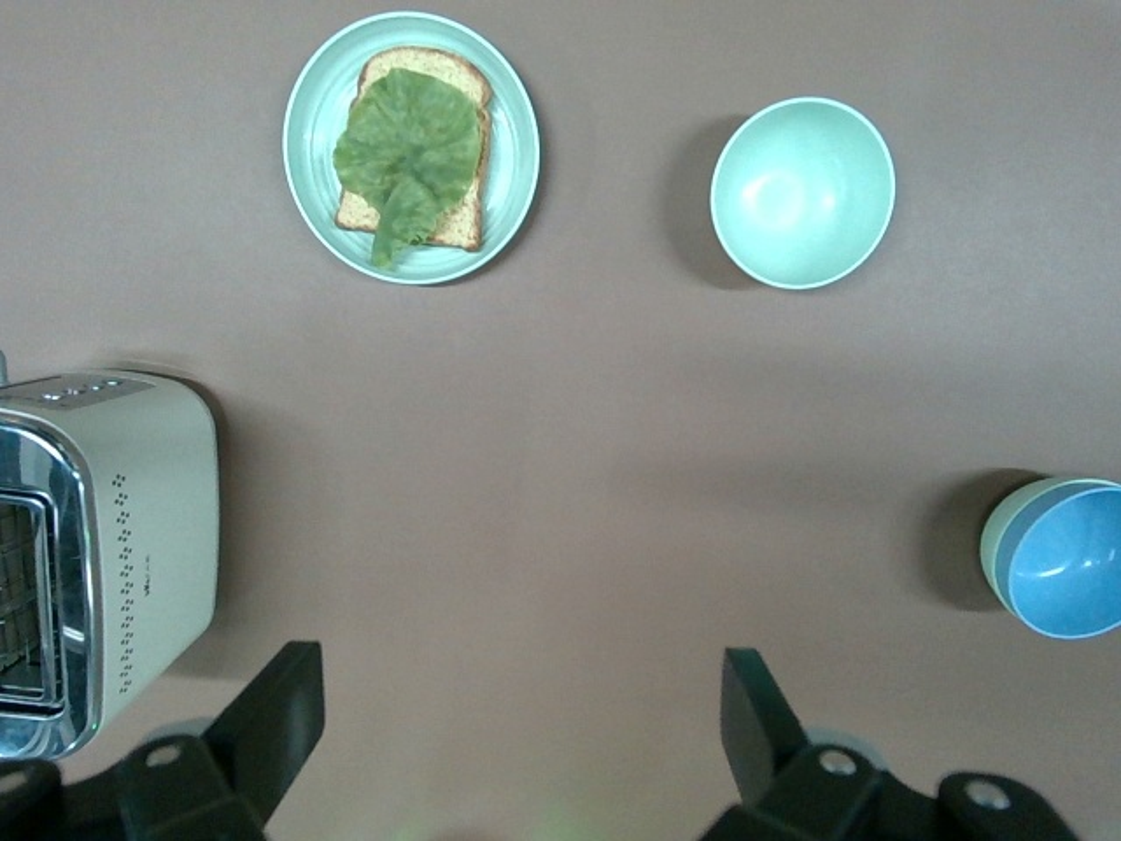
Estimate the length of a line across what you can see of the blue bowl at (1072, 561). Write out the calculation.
Physical span ≈ 13.1 cm
Edge pixels: (1050, 479), (1050, 636)
Span in the image = 636 - 479 = 157 px
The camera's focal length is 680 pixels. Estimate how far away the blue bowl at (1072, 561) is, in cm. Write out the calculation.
Depth = focal length * physical span / span in the image = 680 * 13.1 / 157 = 56.7 cm
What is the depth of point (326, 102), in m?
0.530
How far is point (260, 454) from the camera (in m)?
0.603
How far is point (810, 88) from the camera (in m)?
0.530
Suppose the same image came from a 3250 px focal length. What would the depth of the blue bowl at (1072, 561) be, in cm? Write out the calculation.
Depth = focal length * physical span / span in the image = 3250 * 13.1 / 157 = 271.2 cm
